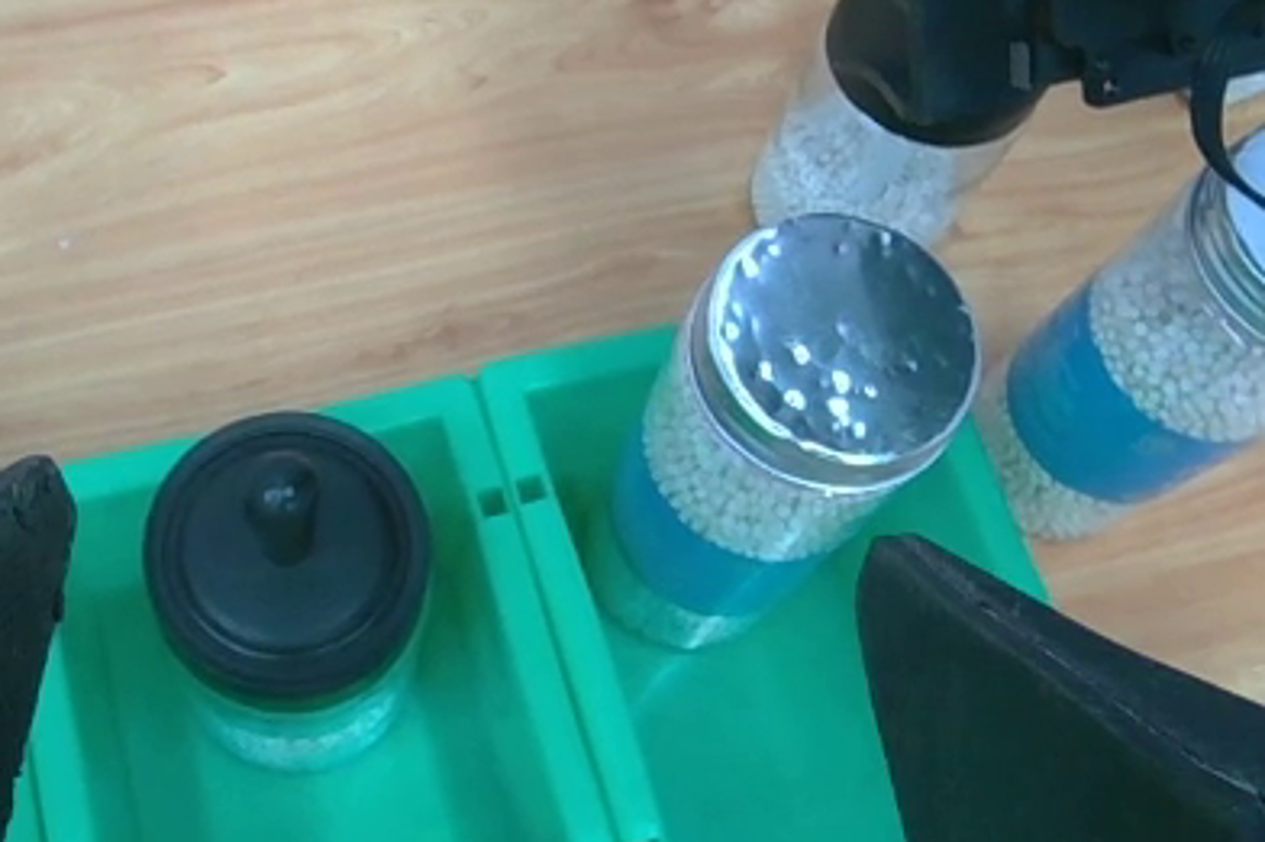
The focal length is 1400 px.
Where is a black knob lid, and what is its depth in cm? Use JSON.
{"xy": [292, 521], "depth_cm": 26.9}
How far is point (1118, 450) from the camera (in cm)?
36.5
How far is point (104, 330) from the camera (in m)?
0.434
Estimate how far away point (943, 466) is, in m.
0.353
